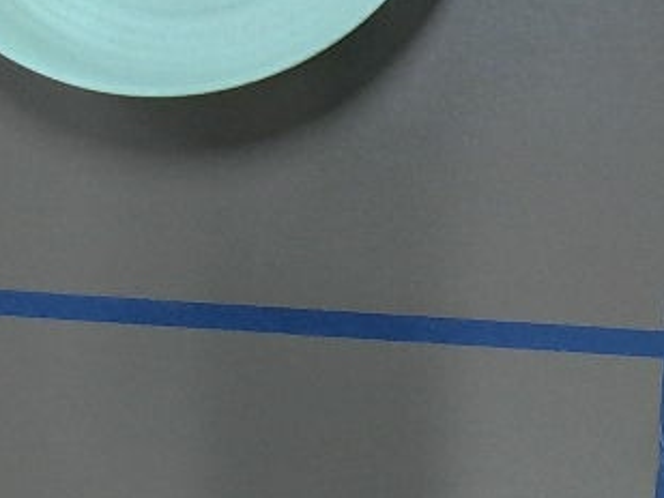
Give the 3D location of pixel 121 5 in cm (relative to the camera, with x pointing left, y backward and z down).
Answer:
(7.9, -40.3, -9.3)

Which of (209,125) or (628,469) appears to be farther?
(209,125)

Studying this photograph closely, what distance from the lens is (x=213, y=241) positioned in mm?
397

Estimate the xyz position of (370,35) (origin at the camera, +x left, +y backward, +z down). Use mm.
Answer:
(-16, -393, -82)

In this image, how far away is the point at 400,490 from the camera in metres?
0.376

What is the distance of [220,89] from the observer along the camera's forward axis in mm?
368

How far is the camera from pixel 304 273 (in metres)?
0.390

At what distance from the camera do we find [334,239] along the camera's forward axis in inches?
15.30

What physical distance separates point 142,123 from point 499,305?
6.17 inches

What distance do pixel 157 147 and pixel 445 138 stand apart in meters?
0.113

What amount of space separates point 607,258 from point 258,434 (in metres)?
0.151

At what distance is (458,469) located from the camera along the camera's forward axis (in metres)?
0.372

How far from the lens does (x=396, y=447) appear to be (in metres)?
0.377

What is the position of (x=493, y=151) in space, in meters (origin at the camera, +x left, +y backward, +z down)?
(-0.062, -0.380, -0.038)

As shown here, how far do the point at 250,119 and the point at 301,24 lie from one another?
0.043m

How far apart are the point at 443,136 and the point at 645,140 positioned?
0.077 meters

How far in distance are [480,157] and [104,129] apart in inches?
5.82

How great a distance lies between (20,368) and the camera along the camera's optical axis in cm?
40.6

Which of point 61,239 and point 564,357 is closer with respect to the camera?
point 564,357

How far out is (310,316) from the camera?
1.271ft
